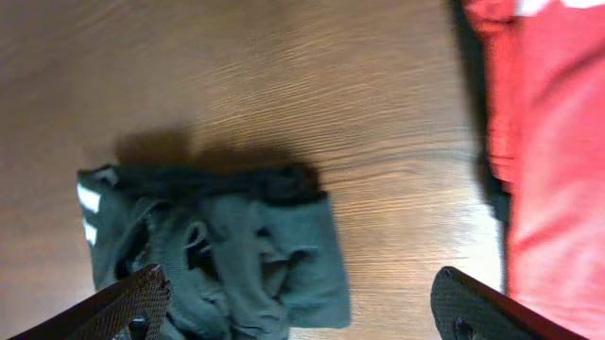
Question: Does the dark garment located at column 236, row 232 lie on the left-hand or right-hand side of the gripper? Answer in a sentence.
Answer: In this image, the dark garment located at column 236, row 232 sits on the gripper's left.

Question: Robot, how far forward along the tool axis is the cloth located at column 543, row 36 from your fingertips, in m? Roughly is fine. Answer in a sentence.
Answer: The forward offset of the cloth located at column 543, row 36 from the gripper's fingertips along the approach axis is 0.09 m.

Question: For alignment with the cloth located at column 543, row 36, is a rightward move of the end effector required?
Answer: yep

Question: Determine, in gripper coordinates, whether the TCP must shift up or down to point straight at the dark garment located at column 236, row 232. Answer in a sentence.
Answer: In the gripper frame, pointing straight at the dark garment located at column 236, row 232 requires the gripper to move down.

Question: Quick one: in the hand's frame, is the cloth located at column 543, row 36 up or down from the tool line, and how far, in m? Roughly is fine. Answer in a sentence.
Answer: The gripper's vertical error to the cloth located at column 543, row 36, expressed in its own frame, is 0.07 m up.

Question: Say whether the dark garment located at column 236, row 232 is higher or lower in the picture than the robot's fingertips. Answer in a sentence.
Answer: In the picture, the dark garment located at column 236, row 232 appears higher than the robot's fingertips.

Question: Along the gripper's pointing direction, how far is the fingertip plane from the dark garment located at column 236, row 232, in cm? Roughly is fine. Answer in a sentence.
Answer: Measured along the approach axis, the fingertips are short of the dark garment located at column 236, row 232 by 10 cm.

